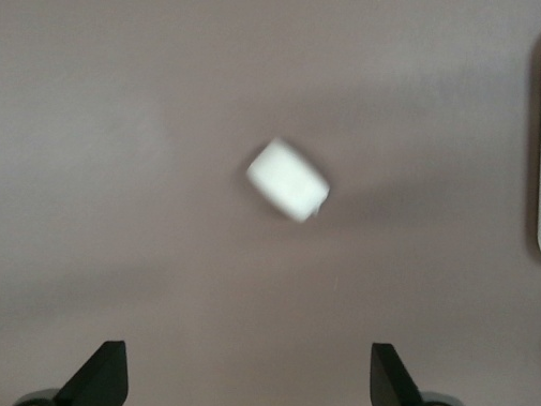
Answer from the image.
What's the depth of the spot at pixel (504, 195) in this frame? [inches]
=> Around 14.5 in.
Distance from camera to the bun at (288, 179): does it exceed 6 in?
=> Yes.
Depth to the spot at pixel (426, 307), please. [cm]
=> Around 38.3 cm.
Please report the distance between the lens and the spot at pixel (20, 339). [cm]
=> Around 36.0 cm.
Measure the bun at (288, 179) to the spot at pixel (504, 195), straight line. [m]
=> Around 0.205 m.
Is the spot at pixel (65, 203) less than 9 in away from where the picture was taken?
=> No.
